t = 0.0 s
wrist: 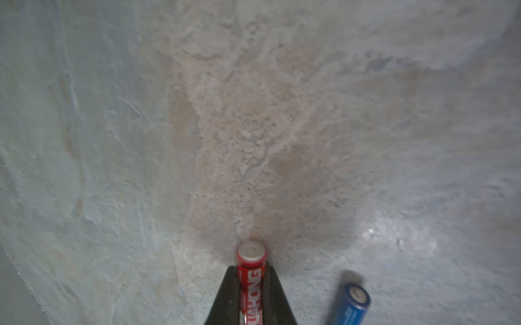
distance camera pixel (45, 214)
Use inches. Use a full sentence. The distance from the camera to pixel (45, 214) comes out to 5.0 inches.
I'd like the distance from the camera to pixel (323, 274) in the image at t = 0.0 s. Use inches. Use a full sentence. Pixel (323, 274) in the image at t = 0.0 s sits 3.3 inches from the camera.
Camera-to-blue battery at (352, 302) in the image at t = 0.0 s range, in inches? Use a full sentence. The blue battery at (352, 302) in the image at t = 0.0 s sits 3.1 inches from the camera.
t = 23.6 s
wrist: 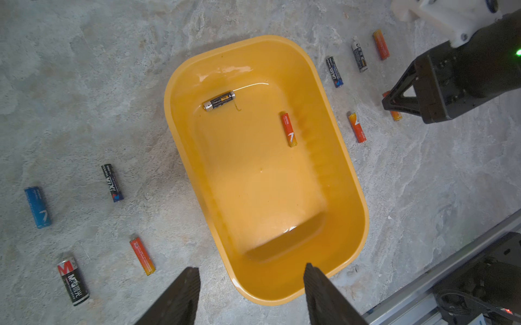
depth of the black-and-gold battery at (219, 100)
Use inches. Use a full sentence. The camera sees the black-and-gold battery at (219, 100) at a depth of 9.0 inches.
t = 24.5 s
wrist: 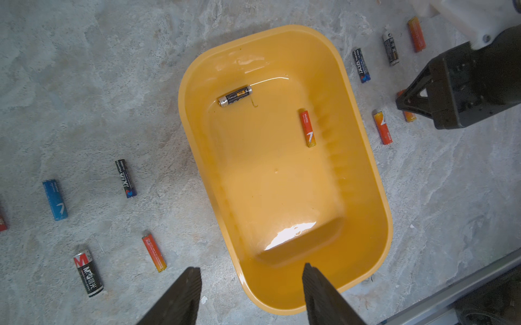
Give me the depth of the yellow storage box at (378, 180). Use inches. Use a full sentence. As far as I can tell, the yellow storage box at (378, 180) is 7.4 inches from the camera.
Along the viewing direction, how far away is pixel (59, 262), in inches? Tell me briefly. The camera depth at pixel (59, 262) is 8.0 inches.
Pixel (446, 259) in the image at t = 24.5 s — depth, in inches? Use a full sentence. The camera depth at pixel (446, 259) in the image at t = 24.5 s is 10.7 inches.
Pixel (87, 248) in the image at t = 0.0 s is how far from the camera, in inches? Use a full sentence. The distance between the lens and pixel (87, 248) in the image at t = 0.0 s is 5.1 inches.
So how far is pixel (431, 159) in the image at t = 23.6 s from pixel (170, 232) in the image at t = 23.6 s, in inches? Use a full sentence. As the crow flies, pixel (431, 159) in the image at t = 23.6 s to pixel (170, 232) in the image at t = 23.6 s is 16.3 inches.
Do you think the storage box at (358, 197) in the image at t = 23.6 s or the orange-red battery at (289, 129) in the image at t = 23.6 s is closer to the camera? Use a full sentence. From the camera's viewpoint, the closer of the storage box at (358, 197) in the image at t = 23.6 s and the orange-red battery at (289, 129) in the image at t = 23.6 s is the storage box.
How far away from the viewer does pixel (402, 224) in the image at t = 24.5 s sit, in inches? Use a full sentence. From where the picture was taken, pixel (402, 224) in the image at t = 24.5 s is about 10.3 inches away.
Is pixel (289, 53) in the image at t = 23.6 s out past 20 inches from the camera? no
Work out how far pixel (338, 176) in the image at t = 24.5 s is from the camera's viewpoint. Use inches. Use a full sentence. The camera is separated from pixel (338, 176) in the image at t = 24.5 s by 9.3 inches.
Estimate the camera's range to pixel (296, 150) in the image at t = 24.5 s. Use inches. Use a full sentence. The z-distance from the camera to pixel (296, 150) in the image at t = 24.5 s is 9.3 inches.
